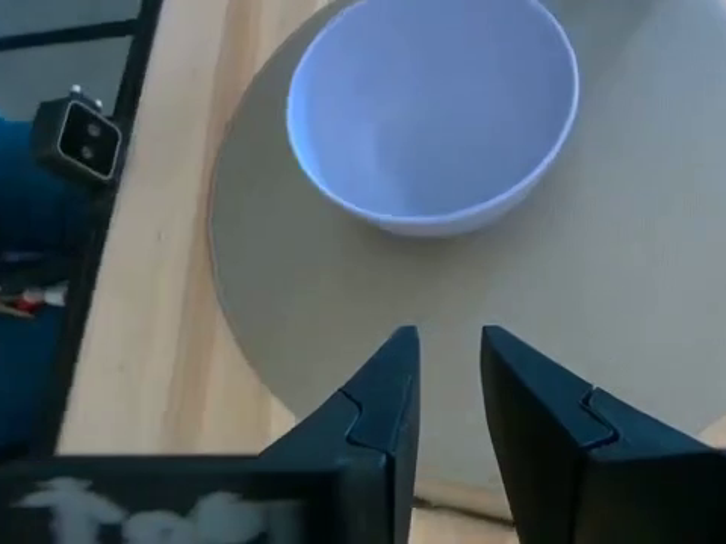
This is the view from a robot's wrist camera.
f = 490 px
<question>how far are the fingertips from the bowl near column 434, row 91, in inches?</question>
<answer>9</answer>
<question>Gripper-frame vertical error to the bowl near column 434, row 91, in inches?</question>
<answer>up 2</answer>
